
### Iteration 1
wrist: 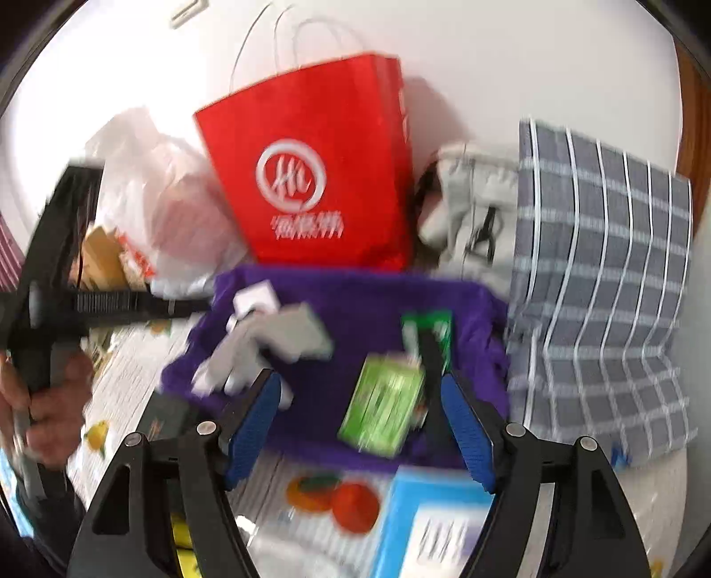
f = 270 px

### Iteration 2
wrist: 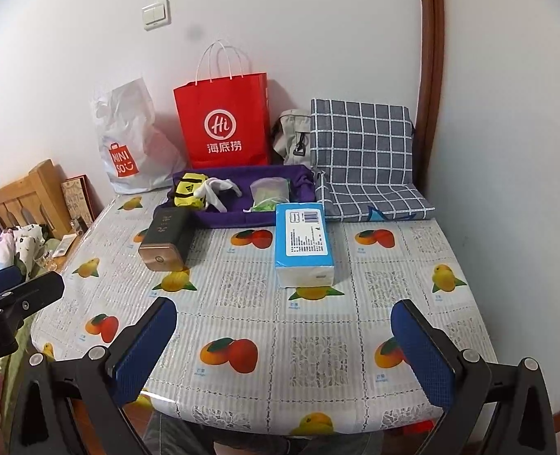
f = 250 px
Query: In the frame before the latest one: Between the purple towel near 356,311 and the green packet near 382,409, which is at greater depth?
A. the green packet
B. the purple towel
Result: B
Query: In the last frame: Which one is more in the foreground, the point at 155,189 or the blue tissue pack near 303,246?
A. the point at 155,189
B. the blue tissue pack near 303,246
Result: B
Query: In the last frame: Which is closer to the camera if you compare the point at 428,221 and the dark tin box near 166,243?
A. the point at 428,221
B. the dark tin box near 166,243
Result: B
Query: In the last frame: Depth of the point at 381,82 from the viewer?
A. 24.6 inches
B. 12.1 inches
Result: A
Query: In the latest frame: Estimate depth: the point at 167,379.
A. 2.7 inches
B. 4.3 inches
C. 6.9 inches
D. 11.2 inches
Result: D
